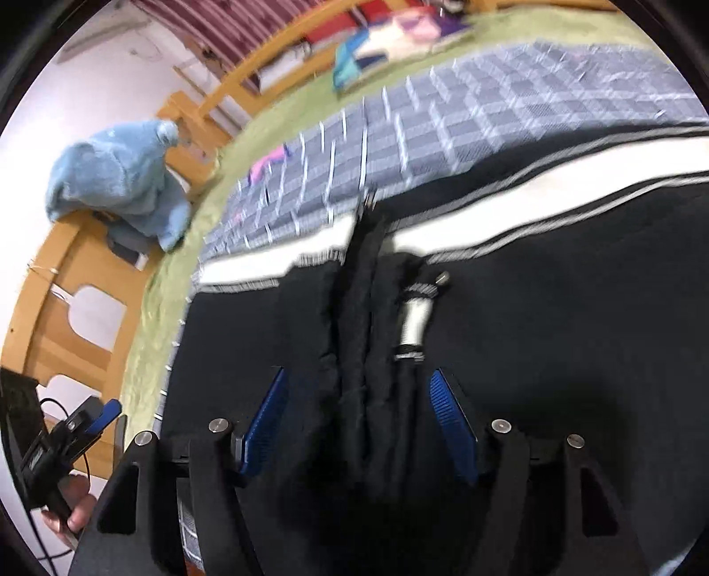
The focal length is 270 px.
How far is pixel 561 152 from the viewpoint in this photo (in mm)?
122

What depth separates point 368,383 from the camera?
5.48 inches

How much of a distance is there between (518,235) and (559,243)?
24mm

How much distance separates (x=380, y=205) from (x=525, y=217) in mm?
113

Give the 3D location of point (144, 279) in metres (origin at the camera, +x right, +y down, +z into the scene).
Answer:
(-0.614, -0.063, 0.599)

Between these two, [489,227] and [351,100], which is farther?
[351,100]

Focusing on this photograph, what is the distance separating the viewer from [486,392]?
108mm

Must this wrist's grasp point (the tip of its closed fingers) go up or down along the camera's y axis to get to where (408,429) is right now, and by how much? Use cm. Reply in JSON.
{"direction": "down", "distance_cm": 2.4}

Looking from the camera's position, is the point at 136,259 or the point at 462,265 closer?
the point at 462,265

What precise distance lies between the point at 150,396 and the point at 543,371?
0.508 meters

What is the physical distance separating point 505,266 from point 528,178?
0.210 ft

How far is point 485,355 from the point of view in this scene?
11.6cm

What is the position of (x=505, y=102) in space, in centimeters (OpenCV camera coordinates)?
(14.6, -20.0, 19.0)

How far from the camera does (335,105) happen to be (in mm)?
466

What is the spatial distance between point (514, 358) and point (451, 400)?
4.3 cm

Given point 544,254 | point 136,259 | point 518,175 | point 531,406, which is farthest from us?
point 136,259

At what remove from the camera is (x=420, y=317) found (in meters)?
0.144

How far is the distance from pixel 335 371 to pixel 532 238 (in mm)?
131

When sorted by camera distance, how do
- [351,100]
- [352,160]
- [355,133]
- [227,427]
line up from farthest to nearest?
[351,100], [355,133], [352,160], [227,427]

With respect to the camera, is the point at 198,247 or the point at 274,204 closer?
the point at 274,204

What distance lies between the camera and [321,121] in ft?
1.494

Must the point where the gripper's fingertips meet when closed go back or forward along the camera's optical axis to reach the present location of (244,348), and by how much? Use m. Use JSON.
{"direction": "forward", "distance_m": 0.083}

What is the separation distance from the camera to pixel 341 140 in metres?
0.324

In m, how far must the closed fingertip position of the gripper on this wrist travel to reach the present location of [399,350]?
0.025

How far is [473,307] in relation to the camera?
130mm

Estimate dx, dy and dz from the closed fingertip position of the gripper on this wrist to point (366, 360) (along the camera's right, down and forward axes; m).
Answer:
(0.003, -0.005, 0.018)

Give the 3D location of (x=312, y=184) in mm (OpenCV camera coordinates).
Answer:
(-54, -135, 288)
